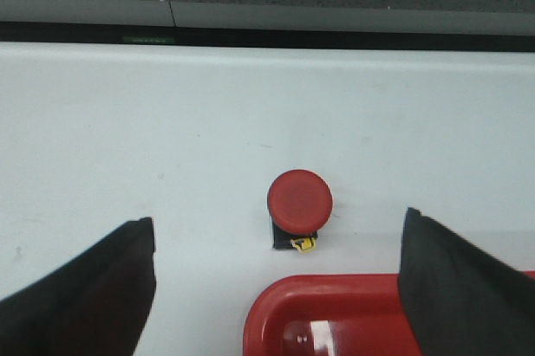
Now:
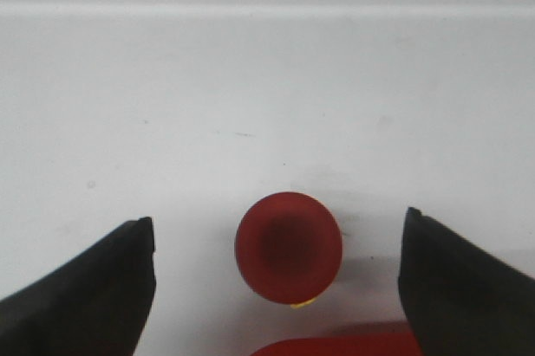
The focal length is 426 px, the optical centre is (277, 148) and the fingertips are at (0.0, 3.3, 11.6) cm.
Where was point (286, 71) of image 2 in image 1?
[296, 104]
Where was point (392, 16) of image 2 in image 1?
[371, 68]
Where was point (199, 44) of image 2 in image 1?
[237, 84]
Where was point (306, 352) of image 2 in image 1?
[307, 281]
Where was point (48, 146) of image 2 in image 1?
[132, 150]
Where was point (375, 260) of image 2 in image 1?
[358, 234]
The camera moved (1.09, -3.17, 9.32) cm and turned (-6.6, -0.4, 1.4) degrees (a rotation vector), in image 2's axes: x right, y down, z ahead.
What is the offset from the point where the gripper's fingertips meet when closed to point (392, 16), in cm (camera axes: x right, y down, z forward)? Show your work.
In image 1: (371, 68)
Lens distortion: small
Without the rotation = (371, 68) rotated by (6.6, 0.4, -1.4) degrees = (374, 13)
Disparity in x = 374 - 392 = -18 px
Pixels from centre = 374 - 277 = 97 px
Depth = (focal length · move right - pixels from centre · move ahead) / disparity = (426 · 1.09 - 97 · 9.32) / (-18) = (464.34 - 904.04) / (-18) = -439.7 / (-18) = 24.4 cm
Right of the camera = (x - centre x) · depth / focal length = (392 - 277) · 24.4 / 426 = 6.6 cm
Down from the camera = (y - centre y) · depth / focal length = (16 - 148) · 24.4 / 426 = -7.6 cm
Offset = (right, down, depth) - fingertips = (6.6, -7.6, 24.4) - (0.0, 3.3, 11.6) = (6.6, -10.9, 12.8) cm
Is that point where the fingertips would close? no
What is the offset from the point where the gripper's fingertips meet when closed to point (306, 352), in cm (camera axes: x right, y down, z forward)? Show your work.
In image 1: (307, 281)
Lens distortion: small
Without the rotation = (307, 281) rotated by (6.6, 0.4, -1.4) degrees = (312, 228)
Disparity in y = 228 - 352 = -124 px
Pixels from centre = 228 - 148 = 80 px
Depth = (focal length · move down - pixels from centre · move ahead) / disparity = (426 · (-3.17) - 80 · 9.32) / (-124) = (-1350.42 - 745.6) / (-124) = -2096.02 / (-124) = 16.9 cm
Right of the camera = (x - centre x) · depth / focal length = (306 - 277) · 16.9 / 426 = 1.2 cm
Down from the camera = (y - centre y) · depth / focal length = (352 - 148) · 16.9 / 426 = 8.1 cm
Offset = (right, down, depth) - fingertips = (1.2, 8.1, 16.9) - (0.0, 3.3, 11.6) = (1.2, 4.8, 5.3) cm
Is that point where the fingertips would close? no
